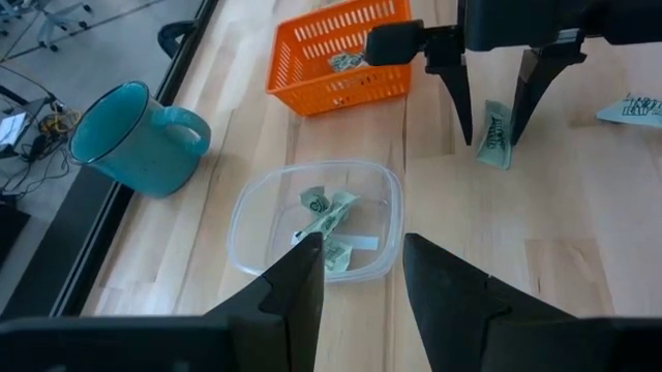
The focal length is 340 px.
**What's the distance to the packet from the camera position? No need to be exact.**
Seen from the camera, the packet lies at a depth of 29 centimeters.

**how far is the packet off the gripper centerline, left or right? No need to be exact.**
Seen from the wrist camera, the packet is offset from the fingertips by 13 centimeters right.

